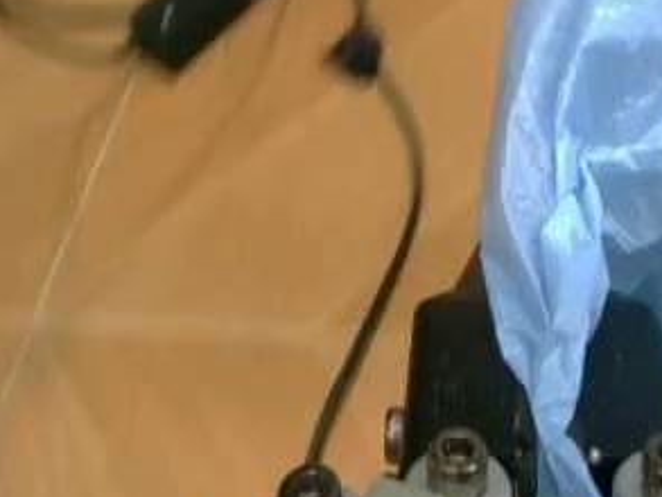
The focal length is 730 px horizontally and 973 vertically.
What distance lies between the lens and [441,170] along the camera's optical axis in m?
0.536

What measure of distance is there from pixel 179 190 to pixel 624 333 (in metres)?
0.501

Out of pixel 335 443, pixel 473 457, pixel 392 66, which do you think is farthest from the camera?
pixel 392 66

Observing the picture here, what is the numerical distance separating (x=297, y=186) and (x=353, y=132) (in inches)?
2.20

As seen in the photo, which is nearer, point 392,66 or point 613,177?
point 613,177

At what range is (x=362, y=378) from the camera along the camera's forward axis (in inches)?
18.27

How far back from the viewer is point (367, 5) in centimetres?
64.9

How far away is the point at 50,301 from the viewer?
0.551m

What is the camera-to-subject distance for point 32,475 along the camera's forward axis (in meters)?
0.483

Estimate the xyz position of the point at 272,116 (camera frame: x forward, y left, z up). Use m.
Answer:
(0.601, 0.043, 0.078)

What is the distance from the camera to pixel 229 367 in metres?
0.490

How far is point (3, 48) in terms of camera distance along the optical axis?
2.338 feet

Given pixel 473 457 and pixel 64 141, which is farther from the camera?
pixel 64 141

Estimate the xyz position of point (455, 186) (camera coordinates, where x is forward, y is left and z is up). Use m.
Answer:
(0.527, -0.092, 0.034)

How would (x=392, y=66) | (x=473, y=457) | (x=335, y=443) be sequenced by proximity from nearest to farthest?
(x=473, y=457) < (x=335, y=443) < (x=392, y=66)

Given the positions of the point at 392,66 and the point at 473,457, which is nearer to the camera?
the point at 473,457

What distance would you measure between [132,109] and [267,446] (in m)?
0.279

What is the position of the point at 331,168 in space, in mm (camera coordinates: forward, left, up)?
(560, -3, 45)

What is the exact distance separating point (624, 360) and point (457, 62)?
51.2 cm

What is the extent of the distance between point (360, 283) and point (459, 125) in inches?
5.13

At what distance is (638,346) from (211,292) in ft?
1.442

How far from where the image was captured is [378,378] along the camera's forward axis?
18.17 inches

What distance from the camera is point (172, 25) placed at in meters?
0.630
